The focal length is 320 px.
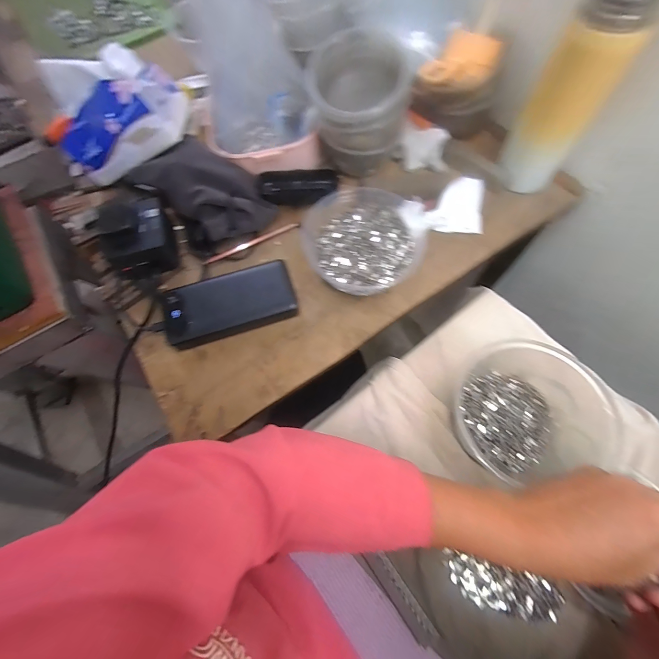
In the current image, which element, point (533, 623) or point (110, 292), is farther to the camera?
point (110, 292)

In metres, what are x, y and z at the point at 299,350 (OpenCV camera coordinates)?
(-0.036, 0.026, 0.373)

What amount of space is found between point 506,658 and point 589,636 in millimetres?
73

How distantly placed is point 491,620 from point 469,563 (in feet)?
0.151

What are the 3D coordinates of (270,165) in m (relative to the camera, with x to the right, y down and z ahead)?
(-0.079, -0.218, 0.432)

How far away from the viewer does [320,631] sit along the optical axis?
27.1 cm

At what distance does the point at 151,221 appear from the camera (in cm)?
38.2

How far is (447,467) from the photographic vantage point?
33.8 cm

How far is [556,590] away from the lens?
0.935ft

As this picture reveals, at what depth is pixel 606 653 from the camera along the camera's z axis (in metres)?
0.259

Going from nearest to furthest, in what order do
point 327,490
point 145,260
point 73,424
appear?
point 327,490 < point 145,260 < point 73,424

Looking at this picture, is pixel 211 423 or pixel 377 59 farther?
pixel 377 59

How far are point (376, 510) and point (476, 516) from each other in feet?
0.216

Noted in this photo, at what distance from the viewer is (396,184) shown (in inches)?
18.88

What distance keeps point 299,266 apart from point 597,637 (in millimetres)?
460

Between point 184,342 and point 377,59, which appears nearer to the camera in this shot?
point 184,342

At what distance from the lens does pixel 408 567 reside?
0.984ft

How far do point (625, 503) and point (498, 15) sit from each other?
506 millimetres

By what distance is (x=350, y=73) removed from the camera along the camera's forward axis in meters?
0.401

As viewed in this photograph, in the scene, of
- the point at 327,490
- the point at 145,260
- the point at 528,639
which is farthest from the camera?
the point at 145,260

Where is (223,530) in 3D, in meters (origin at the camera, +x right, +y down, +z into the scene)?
(-0.061, 0.116, 0.176)

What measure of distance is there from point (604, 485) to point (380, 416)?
0.194 m

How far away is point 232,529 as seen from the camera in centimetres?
17.9
